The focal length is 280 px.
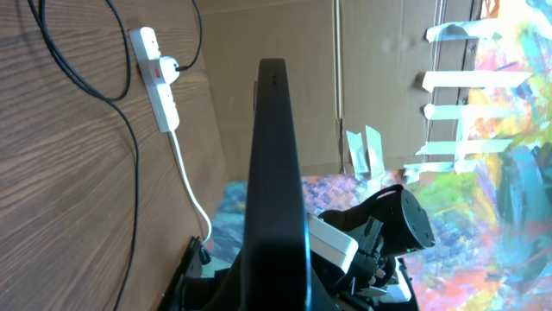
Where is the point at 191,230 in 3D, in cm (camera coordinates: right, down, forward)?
(-21.6, 18.9, 71.3)

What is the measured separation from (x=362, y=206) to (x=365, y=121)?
0.737 meters

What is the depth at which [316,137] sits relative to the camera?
3.277ft

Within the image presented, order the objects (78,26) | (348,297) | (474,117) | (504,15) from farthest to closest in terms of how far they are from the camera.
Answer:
(474,117) > (504,15) > (78,26) > (348,297)

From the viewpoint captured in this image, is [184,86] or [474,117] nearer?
[184,86]

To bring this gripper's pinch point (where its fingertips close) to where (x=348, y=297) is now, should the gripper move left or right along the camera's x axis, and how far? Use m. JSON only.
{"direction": "right", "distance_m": 0.058}

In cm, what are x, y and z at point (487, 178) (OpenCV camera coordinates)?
(78.6, 8.3, 103.5)

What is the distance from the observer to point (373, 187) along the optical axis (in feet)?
3.504

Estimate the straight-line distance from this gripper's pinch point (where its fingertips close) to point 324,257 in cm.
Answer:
9.5

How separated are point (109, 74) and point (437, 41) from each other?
89.2 cm

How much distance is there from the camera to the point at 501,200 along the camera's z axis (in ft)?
3.526

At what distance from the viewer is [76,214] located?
1.198 feet

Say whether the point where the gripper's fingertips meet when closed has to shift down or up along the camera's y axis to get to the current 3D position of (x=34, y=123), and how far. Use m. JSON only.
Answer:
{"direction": "up", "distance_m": 0.072}

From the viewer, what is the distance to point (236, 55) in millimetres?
910

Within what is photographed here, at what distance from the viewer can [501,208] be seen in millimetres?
1088

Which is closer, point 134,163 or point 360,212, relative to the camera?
point 360,212

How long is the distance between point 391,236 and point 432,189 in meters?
0.955

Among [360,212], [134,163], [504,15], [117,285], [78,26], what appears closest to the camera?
[360,212]

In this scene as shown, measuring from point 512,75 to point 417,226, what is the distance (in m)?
0.947

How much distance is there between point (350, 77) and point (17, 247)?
876 mm

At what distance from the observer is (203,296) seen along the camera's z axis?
1.797ft

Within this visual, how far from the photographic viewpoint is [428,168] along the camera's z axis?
1.021 m

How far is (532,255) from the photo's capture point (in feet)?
3.867

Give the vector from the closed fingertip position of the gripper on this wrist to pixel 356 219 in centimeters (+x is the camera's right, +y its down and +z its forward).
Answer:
(8.0, 2.9, 18.1)

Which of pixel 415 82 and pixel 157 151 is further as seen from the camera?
pixel 415 82

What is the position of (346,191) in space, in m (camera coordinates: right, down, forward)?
(0.271, 0.137, 1.095)

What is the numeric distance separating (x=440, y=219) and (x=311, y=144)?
0.620 meters
